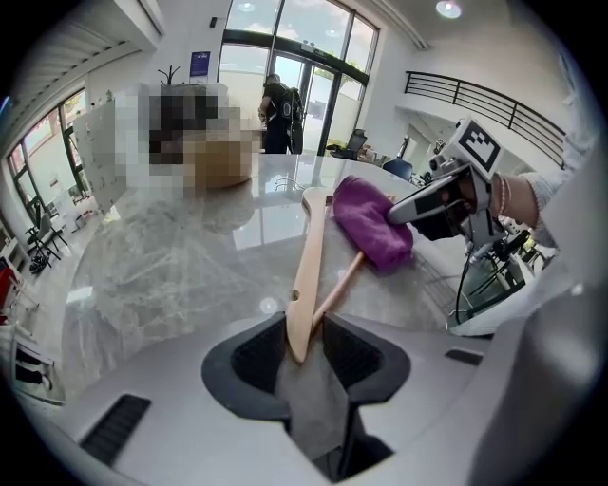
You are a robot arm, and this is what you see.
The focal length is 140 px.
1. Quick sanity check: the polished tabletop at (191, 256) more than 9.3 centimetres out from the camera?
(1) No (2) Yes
2
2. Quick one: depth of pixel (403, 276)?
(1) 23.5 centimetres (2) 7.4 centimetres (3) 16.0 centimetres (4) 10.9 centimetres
3
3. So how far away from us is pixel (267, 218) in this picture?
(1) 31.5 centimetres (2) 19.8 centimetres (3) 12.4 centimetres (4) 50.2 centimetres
2
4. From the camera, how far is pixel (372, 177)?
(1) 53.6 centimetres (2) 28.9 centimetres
1
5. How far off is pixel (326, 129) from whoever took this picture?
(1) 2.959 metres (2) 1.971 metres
1
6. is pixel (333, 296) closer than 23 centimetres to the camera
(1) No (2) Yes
2
